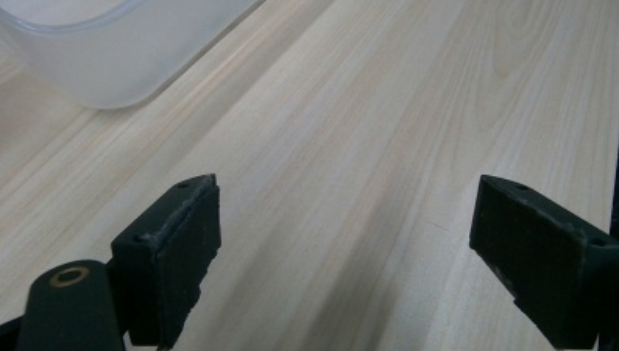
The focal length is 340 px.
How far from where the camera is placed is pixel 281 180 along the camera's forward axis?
0.472ft

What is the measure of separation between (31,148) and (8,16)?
6.1 cm

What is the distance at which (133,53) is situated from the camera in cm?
12.2

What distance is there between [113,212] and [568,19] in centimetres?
28.7

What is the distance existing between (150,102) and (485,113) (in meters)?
0.17

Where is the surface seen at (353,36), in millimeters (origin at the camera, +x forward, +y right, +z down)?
(188, 25, -78)

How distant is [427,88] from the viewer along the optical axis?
0.579 feet

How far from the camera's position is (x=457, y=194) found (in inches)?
5.91

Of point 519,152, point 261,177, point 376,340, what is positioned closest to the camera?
point 376,340

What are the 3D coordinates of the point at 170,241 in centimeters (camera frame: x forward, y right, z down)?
(6.8, -2.8, 1.3)

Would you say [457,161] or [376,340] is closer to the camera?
[376,340]

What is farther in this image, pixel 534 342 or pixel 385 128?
pixel 385 128

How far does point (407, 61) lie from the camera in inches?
7.24

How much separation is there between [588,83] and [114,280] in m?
0.25

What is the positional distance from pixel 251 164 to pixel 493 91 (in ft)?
0.45

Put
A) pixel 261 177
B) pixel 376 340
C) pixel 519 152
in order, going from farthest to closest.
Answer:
pixel 519 152, pixel 261 177, pixel 376 340

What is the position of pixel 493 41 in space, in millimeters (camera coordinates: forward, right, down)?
(200, 111, -81)

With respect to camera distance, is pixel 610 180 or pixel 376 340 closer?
pixel 376 340

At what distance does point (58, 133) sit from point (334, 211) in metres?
0.12

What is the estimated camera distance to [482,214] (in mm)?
89

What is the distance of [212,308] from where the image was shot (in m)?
0.12

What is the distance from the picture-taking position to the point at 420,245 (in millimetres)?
137

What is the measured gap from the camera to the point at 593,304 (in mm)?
63
